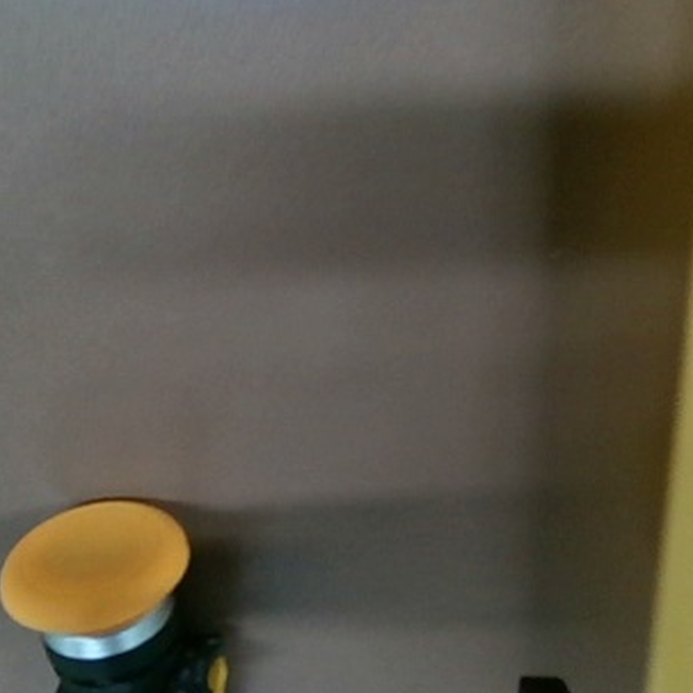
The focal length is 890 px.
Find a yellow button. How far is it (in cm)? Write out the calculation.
Location: (99, 566)
Opposite edges: (3, 568), (186, 568)
Size in the image = 186 − 3 = 183 px
Physical size ≈ 3.7 cm
Distance from the camera = focal length × physical size ÷ size in the image = 890 × 3.7 ÷ 183 = 18.0 cm
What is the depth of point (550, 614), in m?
0.205
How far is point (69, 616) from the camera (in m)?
0.168
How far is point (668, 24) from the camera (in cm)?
15.4
